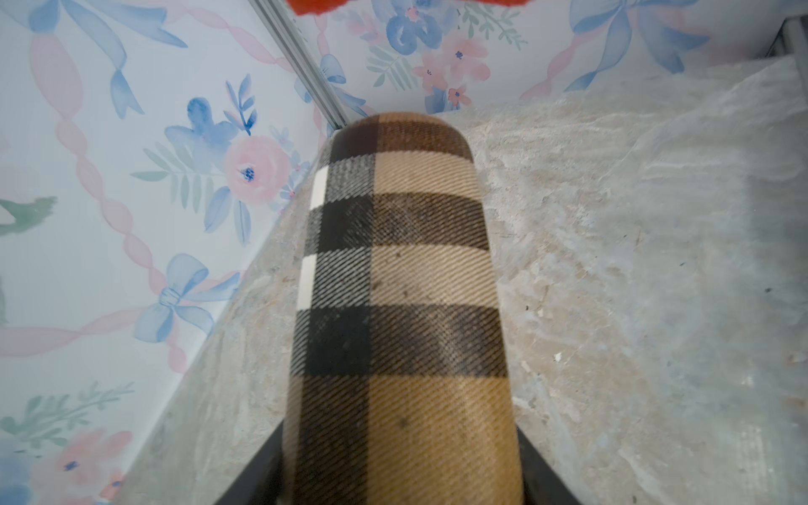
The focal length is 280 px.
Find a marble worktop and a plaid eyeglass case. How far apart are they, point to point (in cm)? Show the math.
Marble worktop: pixel (633, 261), depth ~ 28.0 cm
Plaid eyeglass case: pixel (402, 305), depth ~ 6.9 cm
Difference across the image ~ 23.3 cm
Depth difference = 28.0 - 6.9 = 21.1 cm
Total distance = sqrt(difference across the image**2 + depth difference**2) = sqrt(23.3**2 + 21.1**2) = 31.4 cm
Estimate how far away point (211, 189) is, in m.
0.516
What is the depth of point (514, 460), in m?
0.067
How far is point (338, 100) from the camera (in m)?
0.689
